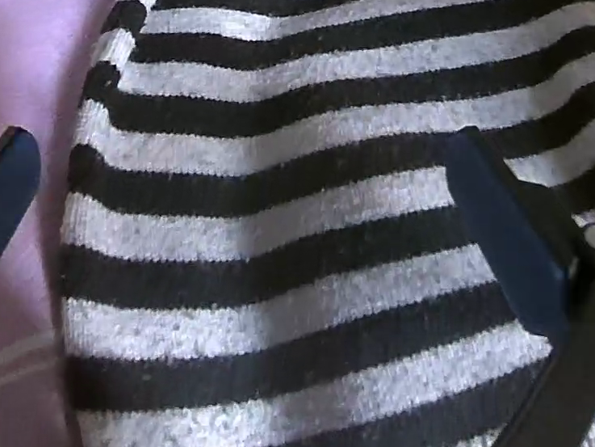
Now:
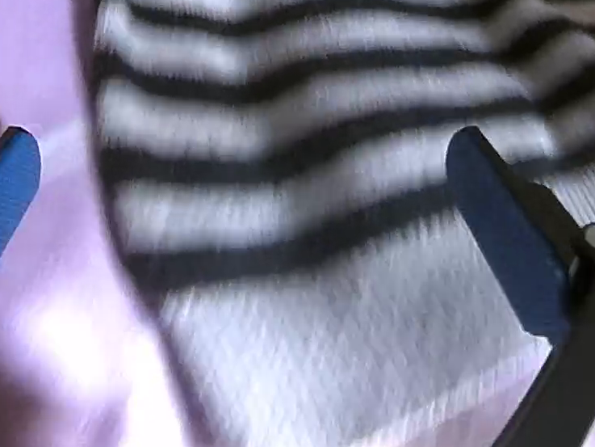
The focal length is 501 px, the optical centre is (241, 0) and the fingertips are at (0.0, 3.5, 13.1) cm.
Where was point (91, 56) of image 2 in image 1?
[56, 253]
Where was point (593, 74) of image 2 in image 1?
out of view
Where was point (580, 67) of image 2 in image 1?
out of view
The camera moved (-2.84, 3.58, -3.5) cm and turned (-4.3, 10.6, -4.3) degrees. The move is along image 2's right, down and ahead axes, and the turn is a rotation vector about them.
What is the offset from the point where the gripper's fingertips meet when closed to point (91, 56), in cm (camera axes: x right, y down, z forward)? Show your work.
Same point in image 1: (56, 253)
Lens distortion: too large to triangulate
Depth ~ 14.7 cm
Right of the camera ~ -4.6 cm
Down from the camera ~ 1.7 cm
From the fingertips = (right, down, depth) - fingertips = (-4.6, 1.7, 14.7) - (0.0, 3.5, 13.1) = (-4.6, -1.8, 1.6) cm
Is that point where the fingertips would close? no
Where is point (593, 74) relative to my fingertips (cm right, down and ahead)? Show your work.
Same point in image 1: out of view, so can't triangulate
Depth ~ 15.7 cm
Right of the camera ~ 13.6 cm
Down from the camera ~ 2.9 cm
From the fingertips = (right, down, depth) - fingertips = (13.6, 2.9, 15.7) - (0.0, 3.5, 13.1) = (13.6, -0.6, 2.6) cm
Is that point where the fingertips would close? no
